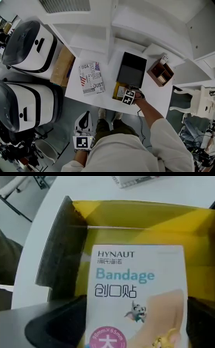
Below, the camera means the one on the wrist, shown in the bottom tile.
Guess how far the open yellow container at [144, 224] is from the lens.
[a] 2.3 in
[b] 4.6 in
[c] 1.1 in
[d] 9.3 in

[b] 4.6 in

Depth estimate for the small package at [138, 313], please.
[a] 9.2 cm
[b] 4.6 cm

[a] 9.2 cm

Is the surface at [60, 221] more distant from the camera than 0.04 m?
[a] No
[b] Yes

[b] Yes

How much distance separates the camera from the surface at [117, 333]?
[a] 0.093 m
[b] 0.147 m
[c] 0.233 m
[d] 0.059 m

[a] 0.093 m

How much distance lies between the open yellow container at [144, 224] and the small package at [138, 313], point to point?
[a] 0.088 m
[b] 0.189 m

[a] 0.088 m

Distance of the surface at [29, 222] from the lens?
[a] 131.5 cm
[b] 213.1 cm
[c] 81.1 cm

[a] 131.5 cm

